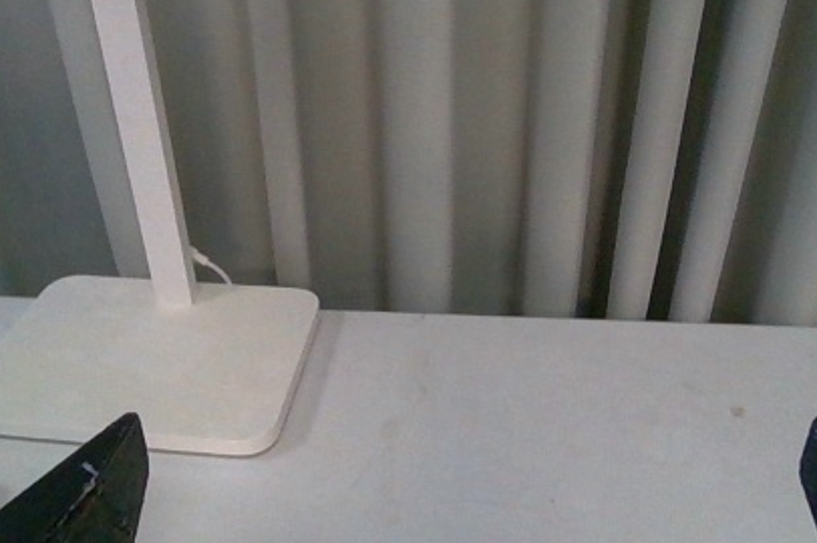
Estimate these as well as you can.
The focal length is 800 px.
To reach the white desk lamp at pixel (141, 369), the hand has to go left.
